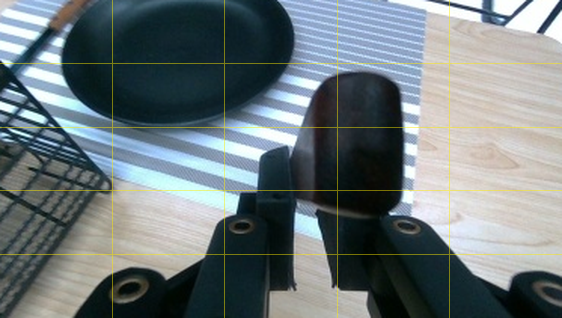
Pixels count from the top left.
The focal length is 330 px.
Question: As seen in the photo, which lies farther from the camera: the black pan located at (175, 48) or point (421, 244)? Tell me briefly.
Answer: I'd go with the black pan located at (175, 48).

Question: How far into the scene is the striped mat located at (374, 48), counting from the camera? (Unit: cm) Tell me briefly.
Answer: Around 34.3 centimeters.

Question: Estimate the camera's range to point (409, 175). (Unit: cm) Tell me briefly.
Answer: 26.9 centimeters.

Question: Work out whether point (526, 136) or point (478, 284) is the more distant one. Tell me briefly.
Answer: Farther: point (526, 136)

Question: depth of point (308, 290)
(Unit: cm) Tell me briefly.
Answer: 22.0 centimeters or so.

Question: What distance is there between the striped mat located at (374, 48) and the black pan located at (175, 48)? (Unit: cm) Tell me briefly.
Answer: It's about 20.2 centimeters.

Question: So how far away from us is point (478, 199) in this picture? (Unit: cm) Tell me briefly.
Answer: Looks like 26.0 centimeters.

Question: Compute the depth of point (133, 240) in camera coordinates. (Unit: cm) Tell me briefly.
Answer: About 23.2 centimeters from the camera.

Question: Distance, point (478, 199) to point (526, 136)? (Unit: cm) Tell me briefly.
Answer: Close to 8.8 centimeters.

